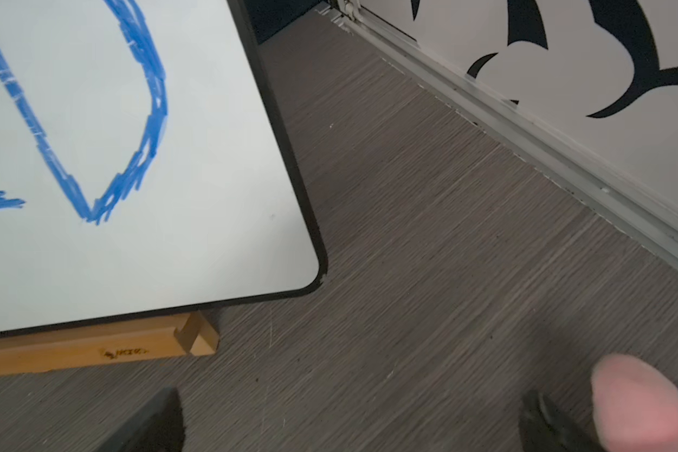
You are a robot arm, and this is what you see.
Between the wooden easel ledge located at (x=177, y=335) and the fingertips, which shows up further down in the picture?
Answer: The fingertips
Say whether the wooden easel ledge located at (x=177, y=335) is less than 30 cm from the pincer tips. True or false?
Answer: True
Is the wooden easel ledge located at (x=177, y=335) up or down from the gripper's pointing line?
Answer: Down
